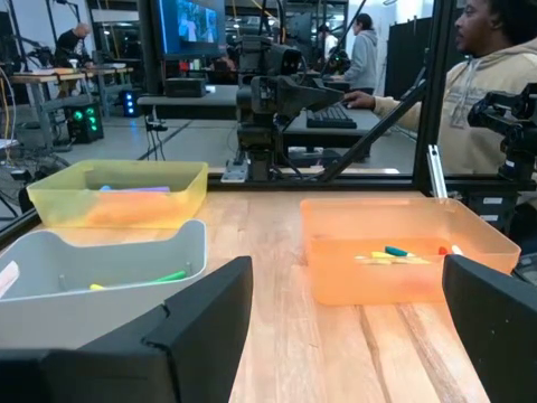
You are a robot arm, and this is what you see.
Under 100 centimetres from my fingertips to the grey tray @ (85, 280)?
Yes.

